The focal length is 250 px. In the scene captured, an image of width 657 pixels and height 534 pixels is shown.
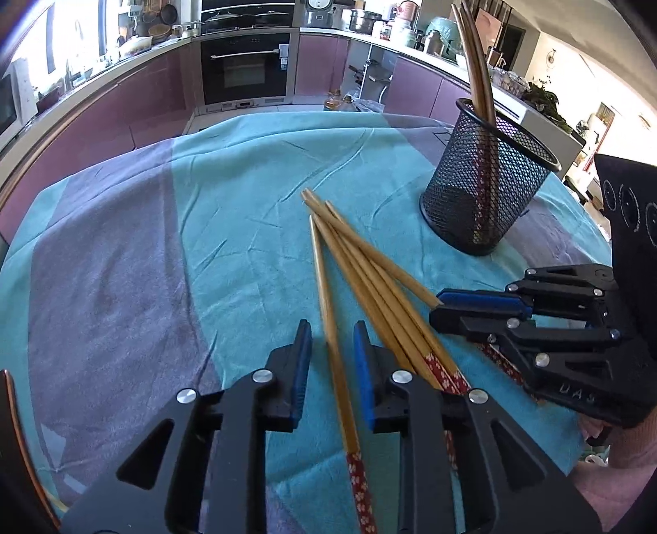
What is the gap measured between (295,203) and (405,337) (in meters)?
0.117

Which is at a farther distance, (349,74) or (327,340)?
(349,74)

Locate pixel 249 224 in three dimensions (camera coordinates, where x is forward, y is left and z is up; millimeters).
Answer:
(161, 53, 27)

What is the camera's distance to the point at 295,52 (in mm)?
1567

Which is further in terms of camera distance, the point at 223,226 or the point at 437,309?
the point at 223,226

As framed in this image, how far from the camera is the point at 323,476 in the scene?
0.085 meters

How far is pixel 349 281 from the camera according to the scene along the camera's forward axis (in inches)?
5.66

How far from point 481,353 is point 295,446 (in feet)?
0.388

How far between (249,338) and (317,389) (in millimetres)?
42

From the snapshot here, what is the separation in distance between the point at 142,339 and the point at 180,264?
0.052 m

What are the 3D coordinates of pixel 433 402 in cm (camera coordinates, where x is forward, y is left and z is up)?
(6.2, -3.0, -4.0)

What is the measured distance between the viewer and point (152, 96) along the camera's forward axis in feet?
2.671

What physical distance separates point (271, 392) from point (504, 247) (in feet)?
0.714

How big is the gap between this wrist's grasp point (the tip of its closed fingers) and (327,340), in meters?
0.009

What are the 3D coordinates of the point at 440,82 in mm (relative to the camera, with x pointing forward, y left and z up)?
(752, -446, 744)

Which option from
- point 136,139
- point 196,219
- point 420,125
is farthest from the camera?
point 136,139

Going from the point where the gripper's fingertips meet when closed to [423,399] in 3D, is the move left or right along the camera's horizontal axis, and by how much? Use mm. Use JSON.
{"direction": "right", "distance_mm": 27}

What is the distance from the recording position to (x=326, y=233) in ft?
0.525

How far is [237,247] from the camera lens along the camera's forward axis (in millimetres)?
150

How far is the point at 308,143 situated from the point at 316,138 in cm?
1.4

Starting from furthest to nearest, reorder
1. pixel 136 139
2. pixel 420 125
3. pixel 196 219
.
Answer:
pixel 136 139
pixel 420 125
pixel 196 219

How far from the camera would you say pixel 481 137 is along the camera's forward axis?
0.389ft

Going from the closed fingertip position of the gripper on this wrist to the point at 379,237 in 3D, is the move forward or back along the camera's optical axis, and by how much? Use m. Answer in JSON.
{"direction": "forward", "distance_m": 0.040}

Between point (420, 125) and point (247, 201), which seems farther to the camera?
point (420, 125)

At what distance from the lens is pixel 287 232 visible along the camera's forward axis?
162 mm

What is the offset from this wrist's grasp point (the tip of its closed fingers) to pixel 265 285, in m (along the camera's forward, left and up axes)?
(0.007, 0.036, 0.024)

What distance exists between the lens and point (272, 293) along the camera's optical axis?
0.446ft
